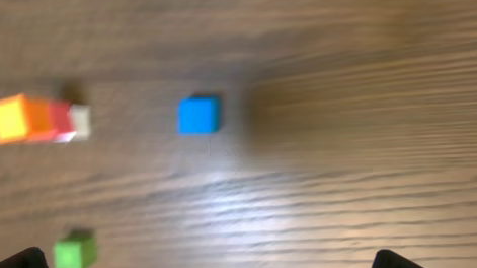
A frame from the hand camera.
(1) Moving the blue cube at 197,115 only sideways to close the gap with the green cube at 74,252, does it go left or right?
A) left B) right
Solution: A
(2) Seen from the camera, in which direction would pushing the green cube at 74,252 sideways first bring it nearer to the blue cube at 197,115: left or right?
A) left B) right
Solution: B
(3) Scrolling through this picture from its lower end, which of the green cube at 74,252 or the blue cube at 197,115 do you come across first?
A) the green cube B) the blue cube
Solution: A
